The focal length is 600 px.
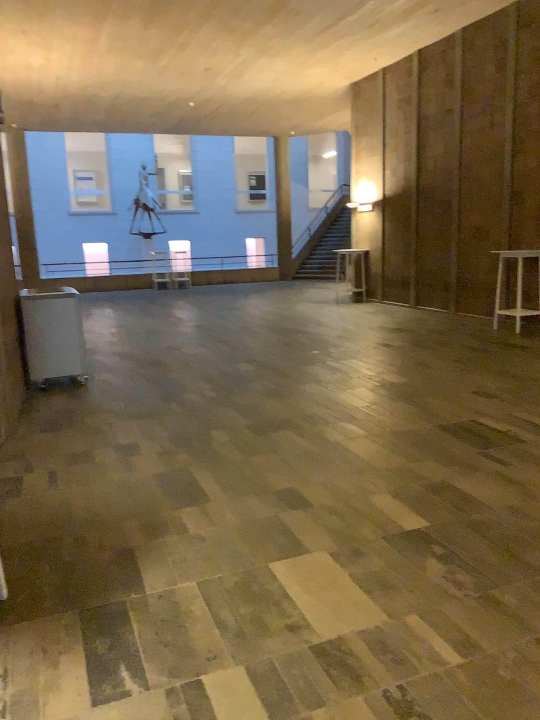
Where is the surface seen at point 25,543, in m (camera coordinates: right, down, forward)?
(-1.26, 0.99, 3.09)

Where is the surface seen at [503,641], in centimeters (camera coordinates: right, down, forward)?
(88, 109, 225)

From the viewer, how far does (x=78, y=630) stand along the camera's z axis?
240cm

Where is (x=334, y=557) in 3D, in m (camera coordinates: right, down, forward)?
(0.32, 0.98, 2.86)

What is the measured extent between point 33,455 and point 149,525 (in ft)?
4.94

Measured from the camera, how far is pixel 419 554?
2863 mm

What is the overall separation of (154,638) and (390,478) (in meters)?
1.91

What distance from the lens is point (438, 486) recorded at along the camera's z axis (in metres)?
3.62

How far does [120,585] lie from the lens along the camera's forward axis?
269 cm

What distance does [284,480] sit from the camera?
3771 mm

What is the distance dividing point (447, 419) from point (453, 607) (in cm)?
260

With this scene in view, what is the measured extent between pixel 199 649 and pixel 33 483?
2.03 meters

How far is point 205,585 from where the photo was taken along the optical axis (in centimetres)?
267

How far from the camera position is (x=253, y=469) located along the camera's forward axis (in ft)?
13.0

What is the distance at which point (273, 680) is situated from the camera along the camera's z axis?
6.77ft

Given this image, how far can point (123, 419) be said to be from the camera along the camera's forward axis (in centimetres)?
494
